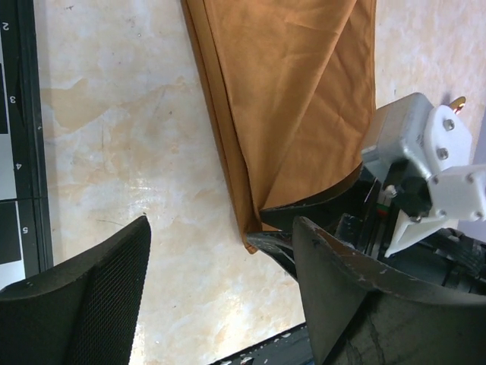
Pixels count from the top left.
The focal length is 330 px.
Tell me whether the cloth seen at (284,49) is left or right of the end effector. Right.
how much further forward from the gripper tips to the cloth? 8.0 inches.
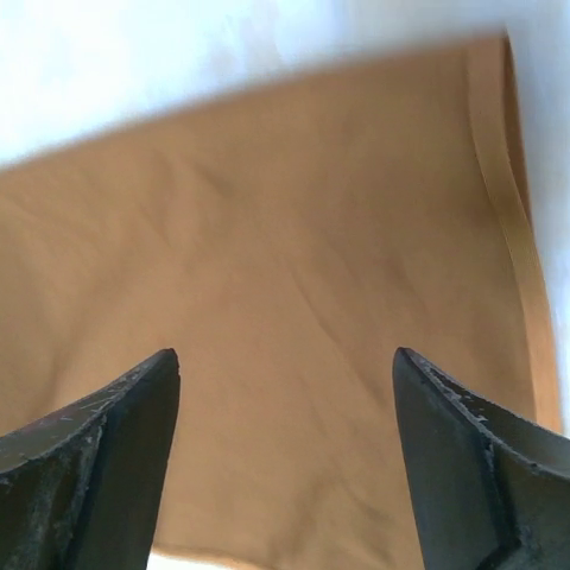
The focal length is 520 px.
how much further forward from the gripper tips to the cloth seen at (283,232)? 2.6 inches.
